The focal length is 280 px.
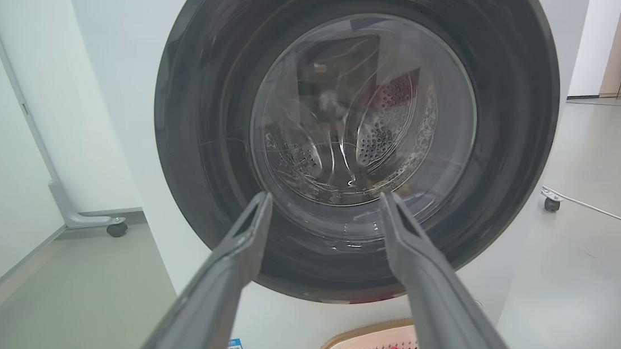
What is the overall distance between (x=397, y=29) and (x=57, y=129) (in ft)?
3.459

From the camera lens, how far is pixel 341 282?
39.2 cm

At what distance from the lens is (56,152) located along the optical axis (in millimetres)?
908

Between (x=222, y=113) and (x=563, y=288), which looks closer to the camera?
(x=222, y=113)

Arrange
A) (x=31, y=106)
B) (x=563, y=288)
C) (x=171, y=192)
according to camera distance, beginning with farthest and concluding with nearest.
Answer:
(x=31, y=106)
(x=563, y=288)
(x=171, y=192)

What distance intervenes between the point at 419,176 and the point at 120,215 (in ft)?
3.634

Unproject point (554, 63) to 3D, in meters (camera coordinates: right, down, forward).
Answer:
(0.281, -0.129, 0.303)

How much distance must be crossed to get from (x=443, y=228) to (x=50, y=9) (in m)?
1.074

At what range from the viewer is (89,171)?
3.125 feet

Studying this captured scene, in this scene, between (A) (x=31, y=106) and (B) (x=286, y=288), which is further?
(A) (x=31, y=106)

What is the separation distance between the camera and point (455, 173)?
15.22 inches

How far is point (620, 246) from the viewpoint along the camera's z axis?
0.752 metres

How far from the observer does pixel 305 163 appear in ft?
1.267

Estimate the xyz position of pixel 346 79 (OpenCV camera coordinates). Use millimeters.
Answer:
(44, -114, 339)

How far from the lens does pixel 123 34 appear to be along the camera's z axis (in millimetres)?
278

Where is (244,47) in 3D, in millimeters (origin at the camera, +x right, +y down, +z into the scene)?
(-64, -124, 277)

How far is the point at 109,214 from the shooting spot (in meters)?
1.032

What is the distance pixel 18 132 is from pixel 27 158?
0.272ft

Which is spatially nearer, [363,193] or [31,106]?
[363,193]

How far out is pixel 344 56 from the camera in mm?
318

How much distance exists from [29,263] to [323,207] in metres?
1.044

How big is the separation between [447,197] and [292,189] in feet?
0.744

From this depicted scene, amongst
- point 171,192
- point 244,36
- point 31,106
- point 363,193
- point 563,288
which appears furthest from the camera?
point 31,106
